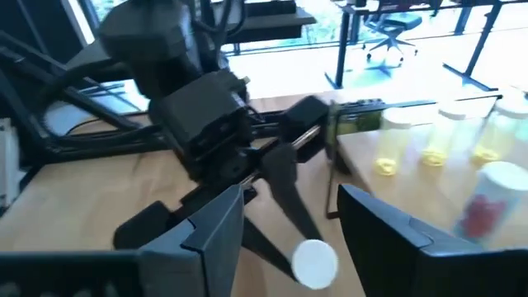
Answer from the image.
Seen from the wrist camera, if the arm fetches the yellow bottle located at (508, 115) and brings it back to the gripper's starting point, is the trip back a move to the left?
yes
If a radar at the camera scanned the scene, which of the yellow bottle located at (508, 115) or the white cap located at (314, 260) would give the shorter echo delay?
the white cap
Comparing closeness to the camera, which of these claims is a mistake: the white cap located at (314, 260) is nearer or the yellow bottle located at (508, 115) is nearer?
the yellow bottle is nearer
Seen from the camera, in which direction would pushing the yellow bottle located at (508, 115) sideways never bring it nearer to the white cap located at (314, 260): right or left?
right
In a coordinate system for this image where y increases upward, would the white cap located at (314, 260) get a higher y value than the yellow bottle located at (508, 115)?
no
